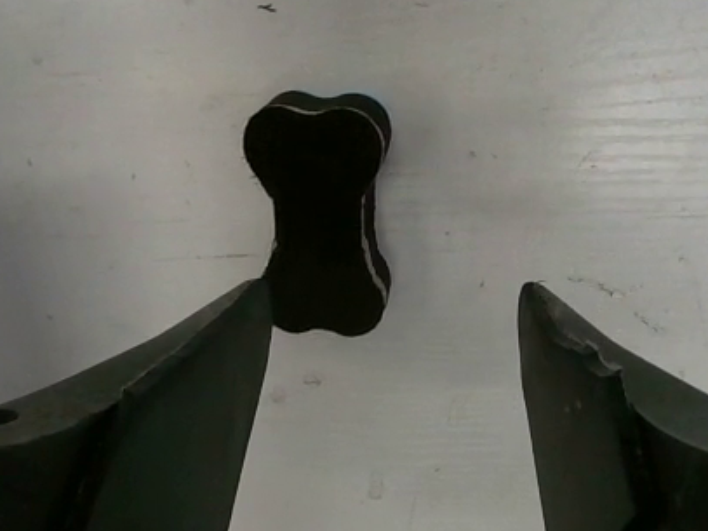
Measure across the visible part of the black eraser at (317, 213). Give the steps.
True size ≈ 7.1 cm
Endpoints: (317, 98), (317, 328)
Apparent size = 328 - 98 = 230 px
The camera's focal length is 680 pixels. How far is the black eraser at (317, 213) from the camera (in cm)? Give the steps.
Distance from the camera = focal length × true size / apparent size = 680 × 7.1 / 230 = 21.0 cm
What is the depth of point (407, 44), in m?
0.19
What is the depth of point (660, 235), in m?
0.21
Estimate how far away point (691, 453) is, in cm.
6.2
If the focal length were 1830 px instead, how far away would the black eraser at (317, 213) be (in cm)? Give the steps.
Distance from the camera = focal length × true size / apparent size = 1830 × 7.1 / 230 = 56.5 cm
